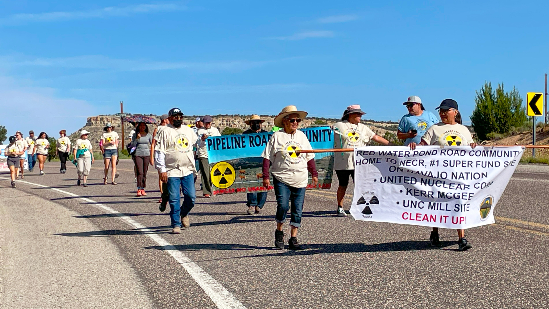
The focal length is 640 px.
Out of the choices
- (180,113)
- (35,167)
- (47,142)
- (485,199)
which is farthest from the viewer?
(35,167)

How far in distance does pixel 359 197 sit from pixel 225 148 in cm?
419

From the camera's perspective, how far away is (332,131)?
11.2 meters

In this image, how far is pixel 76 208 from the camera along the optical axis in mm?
13078

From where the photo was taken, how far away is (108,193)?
53.1 ft

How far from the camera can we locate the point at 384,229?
29.2 feet

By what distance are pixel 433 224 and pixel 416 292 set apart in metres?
2.00

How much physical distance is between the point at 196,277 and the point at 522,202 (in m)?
7.43

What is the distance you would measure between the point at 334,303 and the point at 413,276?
3.79 feet

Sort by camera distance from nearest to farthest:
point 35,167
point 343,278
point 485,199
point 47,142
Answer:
point 343,278
point 485,199
point 47,142
point 35,167

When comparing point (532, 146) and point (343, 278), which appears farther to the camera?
point (532, 146)

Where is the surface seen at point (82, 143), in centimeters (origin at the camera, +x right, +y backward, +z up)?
(-575, -1905, 32)

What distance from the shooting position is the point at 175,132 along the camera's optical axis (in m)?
9.33

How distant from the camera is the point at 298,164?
775 cm

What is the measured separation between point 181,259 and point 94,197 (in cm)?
885

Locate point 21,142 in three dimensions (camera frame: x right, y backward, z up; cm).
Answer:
(-862, -2170, 41)

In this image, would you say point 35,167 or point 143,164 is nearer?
point 143,164

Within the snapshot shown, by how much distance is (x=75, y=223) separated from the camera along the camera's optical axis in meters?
10.8

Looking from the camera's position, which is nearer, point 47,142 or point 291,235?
point 291,235

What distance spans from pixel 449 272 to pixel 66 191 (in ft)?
44.6

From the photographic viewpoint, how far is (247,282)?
237 inches

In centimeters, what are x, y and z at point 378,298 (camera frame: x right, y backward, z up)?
(87, -530, -119)

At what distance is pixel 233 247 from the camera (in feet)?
26.0
